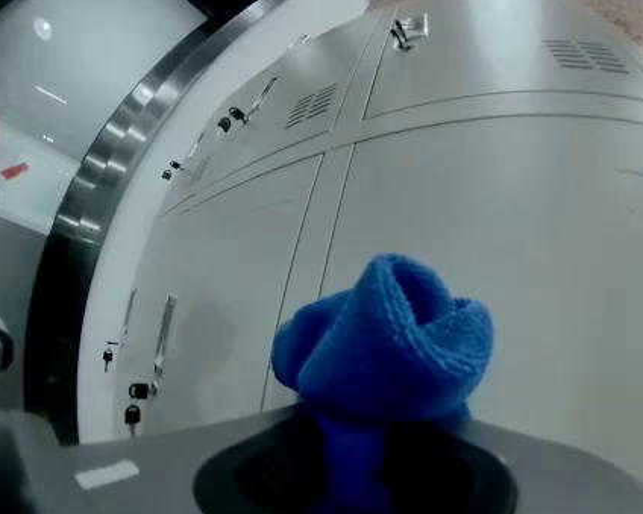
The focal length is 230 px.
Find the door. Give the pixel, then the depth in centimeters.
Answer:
(557,250), 7.1 centimeters

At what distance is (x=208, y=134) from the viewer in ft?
1.86

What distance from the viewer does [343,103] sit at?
0.728 feet

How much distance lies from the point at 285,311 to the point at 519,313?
13.5 cm

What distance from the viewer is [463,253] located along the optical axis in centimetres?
9.9

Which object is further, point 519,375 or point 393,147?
point 393,147

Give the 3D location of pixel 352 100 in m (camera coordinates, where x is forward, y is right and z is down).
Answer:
(0.215, 0.027, -0.161)

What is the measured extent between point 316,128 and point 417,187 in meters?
0.15

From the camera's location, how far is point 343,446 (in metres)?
0.07

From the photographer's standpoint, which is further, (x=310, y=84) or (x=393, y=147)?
(x=310, y=84)

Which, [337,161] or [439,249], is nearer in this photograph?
[439,249]

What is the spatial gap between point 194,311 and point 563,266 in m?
0.30

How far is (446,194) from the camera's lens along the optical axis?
0.12 meters

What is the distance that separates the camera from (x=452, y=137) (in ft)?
0.42

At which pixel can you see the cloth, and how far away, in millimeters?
[382, 341], 52 millimeters

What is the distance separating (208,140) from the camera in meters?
0.53

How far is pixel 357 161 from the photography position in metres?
0.17

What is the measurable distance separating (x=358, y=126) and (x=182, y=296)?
10.72 inches

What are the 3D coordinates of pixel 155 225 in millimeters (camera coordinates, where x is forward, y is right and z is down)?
(543, -425, -90)
